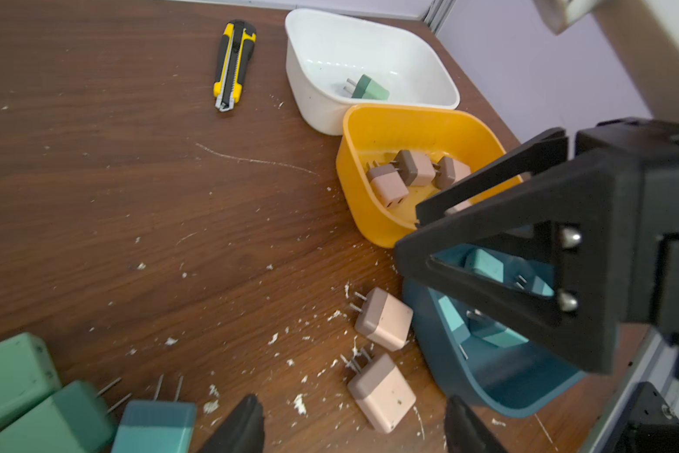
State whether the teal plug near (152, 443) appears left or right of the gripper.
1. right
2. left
2

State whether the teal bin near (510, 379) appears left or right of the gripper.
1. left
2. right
2

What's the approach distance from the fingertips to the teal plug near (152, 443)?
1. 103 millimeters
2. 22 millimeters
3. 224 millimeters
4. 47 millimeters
4

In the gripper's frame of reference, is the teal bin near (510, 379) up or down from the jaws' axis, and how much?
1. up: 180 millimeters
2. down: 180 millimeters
2

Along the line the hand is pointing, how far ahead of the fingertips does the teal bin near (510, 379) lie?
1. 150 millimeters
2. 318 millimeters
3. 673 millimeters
1

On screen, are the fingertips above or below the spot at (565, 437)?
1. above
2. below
1

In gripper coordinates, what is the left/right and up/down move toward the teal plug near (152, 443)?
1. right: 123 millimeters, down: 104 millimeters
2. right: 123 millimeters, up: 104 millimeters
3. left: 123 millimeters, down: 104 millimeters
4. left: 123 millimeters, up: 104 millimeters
3

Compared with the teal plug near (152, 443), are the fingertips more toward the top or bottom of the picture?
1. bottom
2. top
2

